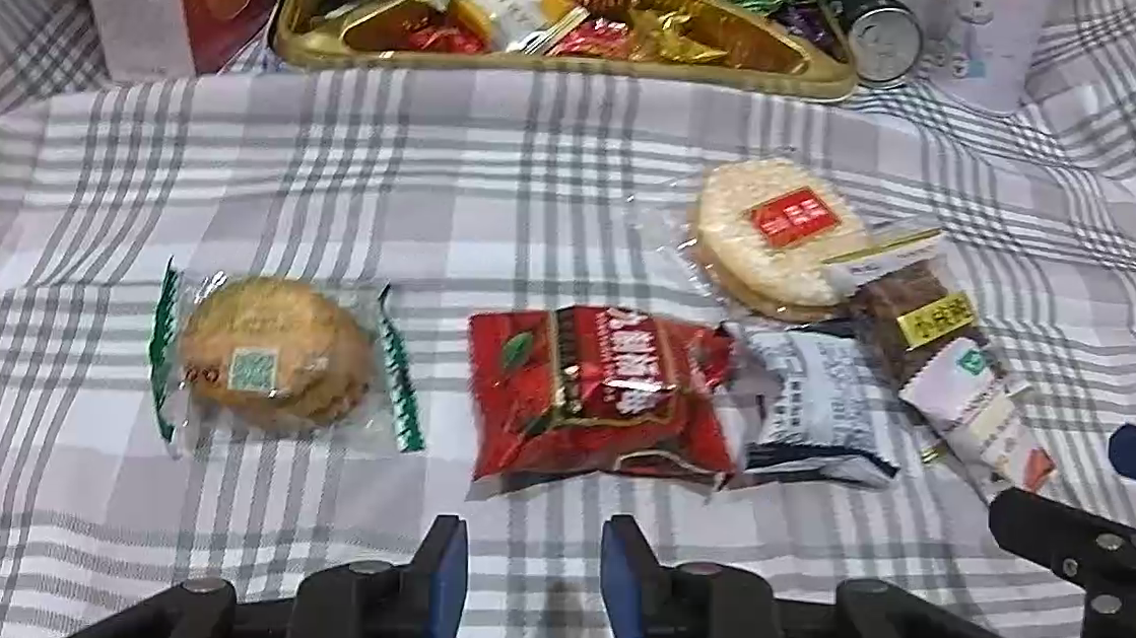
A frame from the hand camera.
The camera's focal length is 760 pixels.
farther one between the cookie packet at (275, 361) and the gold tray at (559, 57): The gold tray.
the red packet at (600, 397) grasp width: 5 cm.
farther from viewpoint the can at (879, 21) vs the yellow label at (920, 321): The can.
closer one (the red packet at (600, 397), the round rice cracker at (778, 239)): The red packet.
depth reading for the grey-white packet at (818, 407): 22 cm.
